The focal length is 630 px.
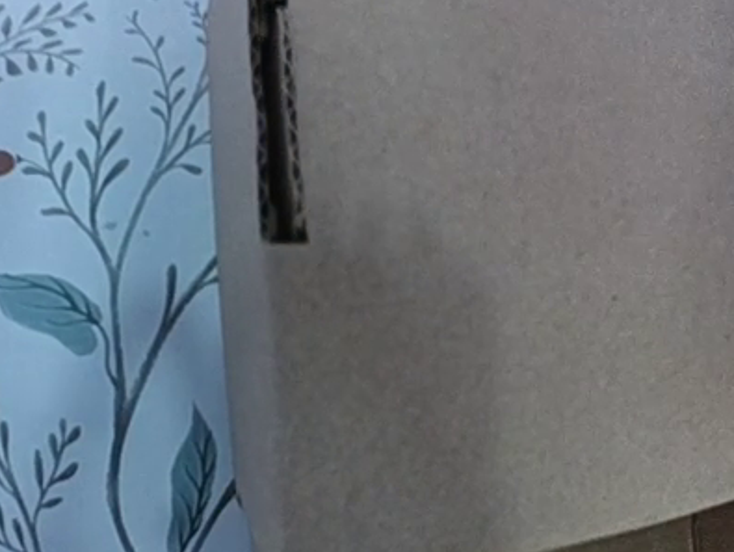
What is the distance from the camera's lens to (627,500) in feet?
0.227

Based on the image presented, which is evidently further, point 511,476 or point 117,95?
point 117,95

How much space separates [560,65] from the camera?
7.7 centimetres

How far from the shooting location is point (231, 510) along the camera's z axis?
11.4 centimetres

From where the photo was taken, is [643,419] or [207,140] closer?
[643,419]

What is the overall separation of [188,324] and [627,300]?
0.080 meters

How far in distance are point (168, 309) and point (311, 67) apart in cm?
6.7

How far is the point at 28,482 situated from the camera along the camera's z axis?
0.105 meters

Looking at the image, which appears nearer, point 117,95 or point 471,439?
point 471,439

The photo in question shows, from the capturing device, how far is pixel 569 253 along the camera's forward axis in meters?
0.072

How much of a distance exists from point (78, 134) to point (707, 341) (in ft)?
0.388

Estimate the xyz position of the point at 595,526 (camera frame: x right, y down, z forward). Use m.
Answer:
(0.028, 0.029, 0.068)

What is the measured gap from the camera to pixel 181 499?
112mm

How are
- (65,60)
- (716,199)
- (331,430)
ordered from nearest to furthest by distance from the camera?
1. (331,430)
2. (716,199)
3. (65,60)

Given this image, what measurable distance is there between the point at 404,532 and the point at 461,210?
3.5 centimetres

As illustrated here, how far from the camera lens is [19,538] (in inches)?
4.02

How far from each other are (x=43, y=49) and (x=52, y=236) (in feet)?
0.142

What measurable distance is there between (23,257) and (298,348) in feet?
0.260

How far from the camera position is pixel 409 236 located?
0.067 meters

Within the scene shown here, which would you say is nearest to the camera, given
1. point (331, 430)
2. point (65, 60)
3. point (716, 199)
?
point (331, 430)

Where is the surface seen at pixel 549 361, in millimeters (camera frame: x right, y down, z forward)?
(21, 9, 69)

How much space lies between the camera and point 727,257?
0.263 ft

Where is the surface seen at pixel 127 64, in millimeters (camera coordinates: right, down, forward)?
(-50, -46, 124)
